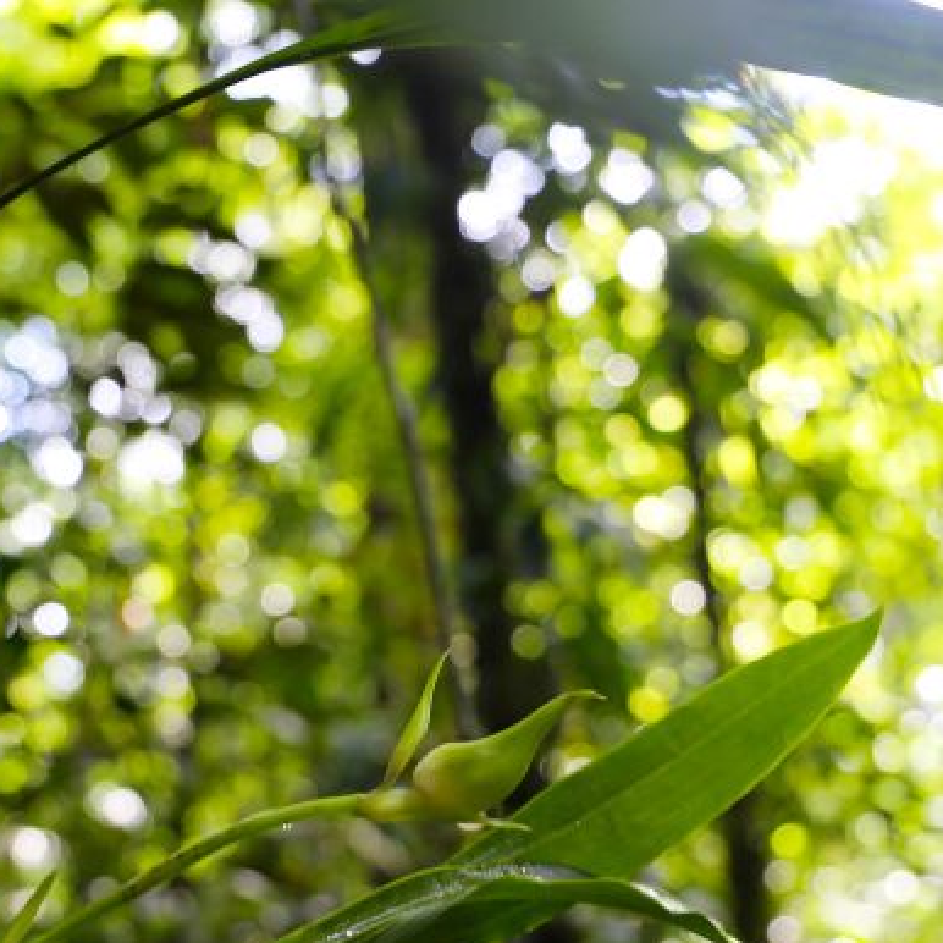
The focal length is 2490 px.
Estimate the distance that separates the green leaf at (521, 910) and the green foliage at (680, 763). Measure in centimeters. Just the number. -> 10.7
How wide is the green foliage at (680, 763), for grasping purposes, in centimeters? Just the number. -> 4.2
